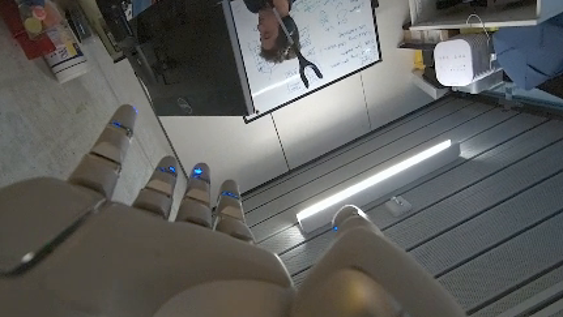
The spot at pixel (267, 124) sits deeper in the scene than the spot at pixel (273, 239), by sixty-nine centimetres.
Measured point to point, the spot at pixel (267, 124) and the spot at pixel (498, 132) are two hundred sixteen centimetres apart.
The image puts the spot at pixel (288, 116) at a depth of three hundred twenty-seven centimetres.
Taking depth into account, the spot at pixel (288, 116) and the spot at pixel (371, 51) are one hundred thirteen centimetres apart.
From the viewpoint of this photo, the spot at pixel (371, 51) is three hundred twenty-seven centimetres away.
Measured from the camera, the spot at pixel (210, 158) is three hundred thirteen centimetres away.
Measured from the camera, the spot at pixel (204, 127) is three hundred centimetres away.
